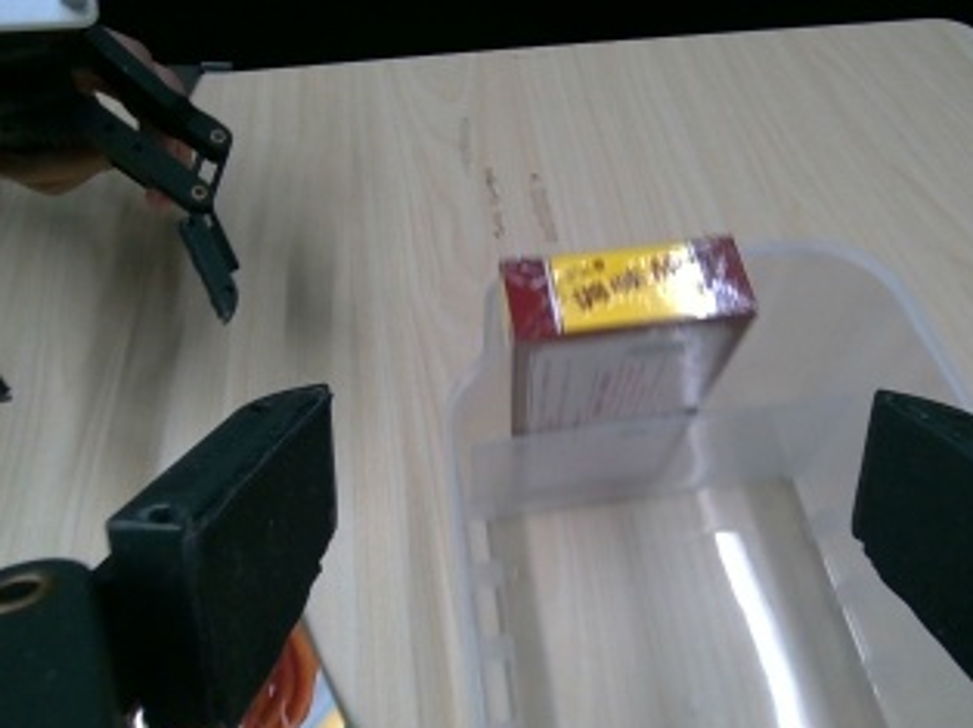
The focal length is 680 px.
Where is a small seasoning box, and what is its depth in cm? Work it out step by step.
Location: (633, 317)
Opposite edges: (512, 347), (752, 319)
Apparent span = √((752 - 512)² + (347 - 319)²) = 242 px
Real span ≈ 5.8 cm
Distance from the camera = focal length · real span / apparent span = 680 · 5.8 / 242 = 16.3 cm
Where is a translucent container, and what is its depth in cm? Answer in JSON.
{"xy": [683, 611], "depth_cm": 24.0}
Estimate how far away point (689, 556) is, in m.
0.251
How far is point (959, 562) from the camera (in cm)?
7.7
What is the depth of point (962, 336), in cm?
30.9
